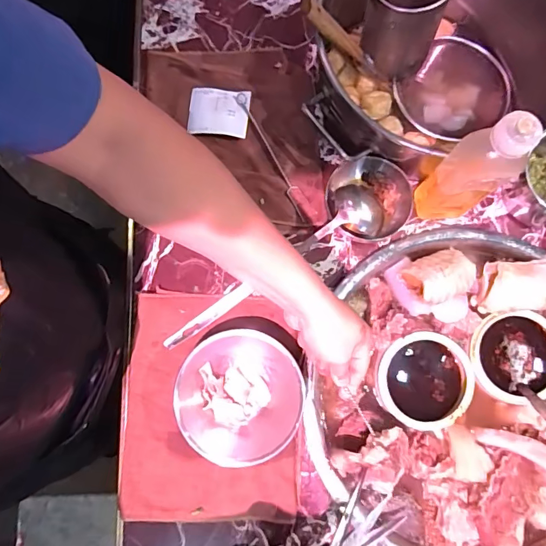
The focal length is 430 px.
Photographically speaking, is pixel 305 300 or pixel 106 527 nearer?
pixel 305 300

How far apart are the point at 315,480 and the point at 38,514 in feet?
3.562

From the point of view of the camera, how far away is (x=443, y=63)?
0.743 metres

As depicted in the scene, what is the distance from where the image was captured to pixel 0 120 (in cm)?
26.1

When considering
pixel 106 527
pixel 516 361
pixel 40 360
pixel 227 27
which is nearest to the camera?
pixel 40 360

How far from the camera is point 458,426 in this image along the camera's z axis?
1.858 ft

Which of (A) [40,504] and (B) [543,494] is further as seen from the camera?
(A) [40,504]

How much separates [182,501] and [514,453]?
424mm

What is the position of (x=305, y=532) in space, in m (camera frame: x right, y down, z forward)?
(0.041, 0.322, 0.538)

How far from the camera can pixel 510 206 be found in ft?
2.051

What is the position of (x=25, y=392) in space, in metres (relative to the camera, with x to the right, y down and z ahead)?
(-0.200, 0.097, 0.350)

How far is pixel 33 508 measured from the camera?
125.3 centimetres

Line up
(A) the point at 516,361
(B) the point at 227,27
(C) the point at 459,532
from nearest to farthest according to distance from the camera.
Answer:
(C) the point at 459,532, (A) the point at 516,361, (B) the point at 227,27

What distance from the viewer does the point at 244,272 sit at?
420mm

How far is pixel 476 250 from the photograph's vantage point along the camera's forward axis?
60.2 centimetres

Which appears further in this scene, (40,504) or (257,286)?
(40,504)

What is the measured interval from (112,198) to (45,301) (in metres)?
0.104

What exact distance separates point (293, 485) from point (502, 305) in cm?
35.1

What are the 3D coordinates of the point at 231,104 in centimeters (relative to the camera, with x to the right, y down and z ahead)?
(-6.0, -24.4, 63.0)

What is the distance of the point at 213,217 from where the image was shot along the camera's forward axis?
374mm

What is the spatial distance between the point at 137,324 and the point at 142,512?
0.229 m

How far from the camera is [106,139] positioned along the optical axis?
1.091 ft

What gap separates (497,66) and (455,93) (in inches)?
2.87
